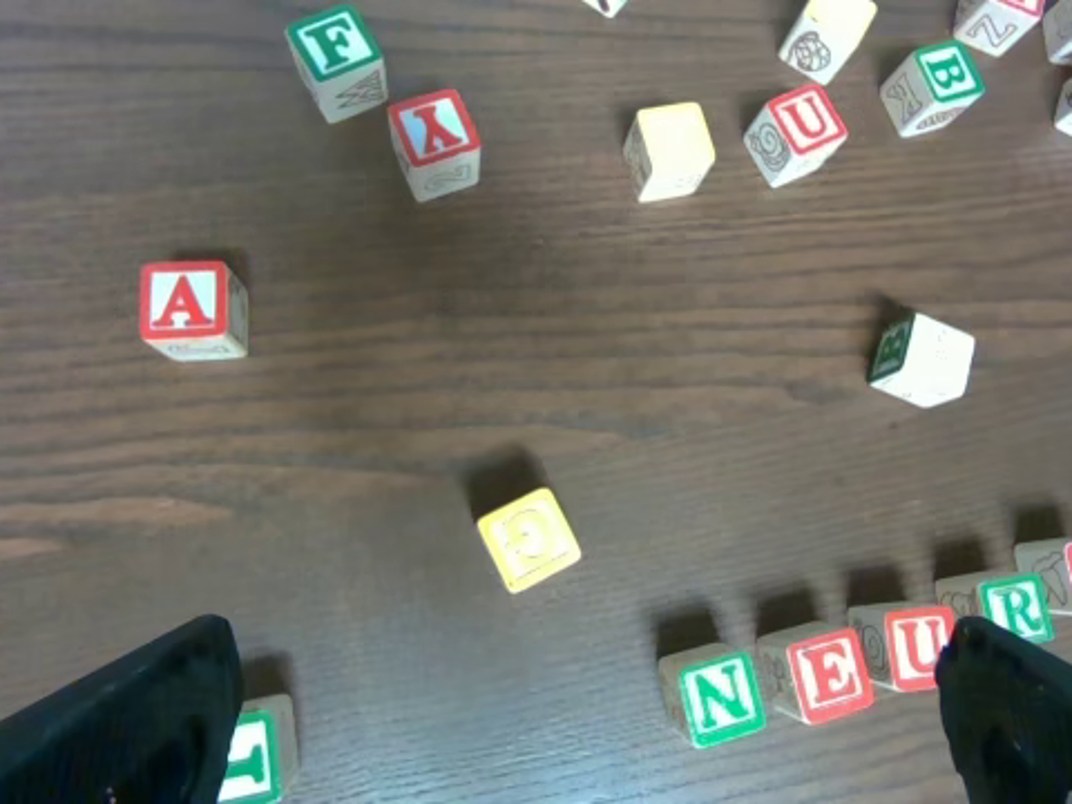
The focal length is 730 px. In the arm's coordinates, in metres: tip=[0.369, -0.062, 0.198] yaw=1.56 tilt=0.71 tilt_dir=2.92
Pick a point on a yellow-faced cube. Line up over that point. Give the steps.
Yellow-faced cube: at (530, 543)
Going straight down, the gripper lands at: (488, 605)
Gap right in the picture: about 0.013 m
Gap up in the picture: about 0.023 m
Picture right, in the arm's axes = (cos(yaw), sin(yaw)) = (cos(1.56), sin(1.56)) = (0.011, 1.000)
Picture up, in the arm's axes = (-sin(yaw), cos(yaw)) = (-1.000, 0.011)
Move = gap right * picture right + gap up * picture up = 0.013 * (0.011, 1.000) + 0.023 * (-1.000, 0.011) = (-0.023, 0.013) m
Target = tip + move = (0.369, -0.062) + (-0.023, 0.013) = (0.346, -0.049) m
Distance to move = sqrt((-0.023)^2 + 0.013^2) = 0.026 m
Lined up to begin with (within 0.02 m)? 0.026 >= 0.02, so no
